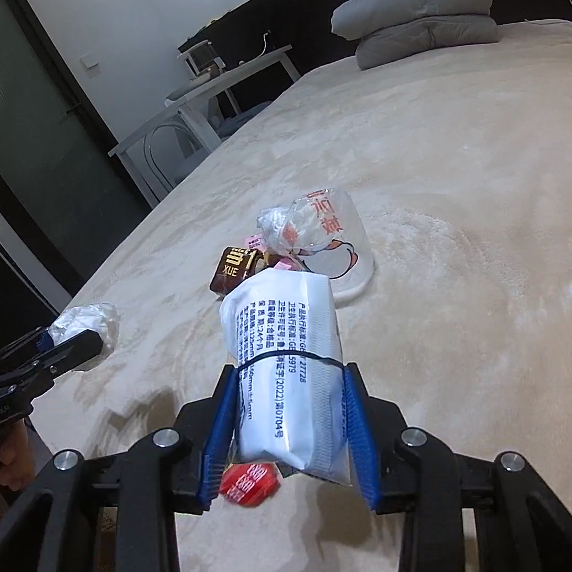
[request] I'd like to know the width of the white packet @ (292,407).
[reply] 3.4cm
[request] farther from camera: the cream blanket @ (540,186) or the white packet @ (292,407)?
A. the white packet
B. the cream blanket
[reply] B
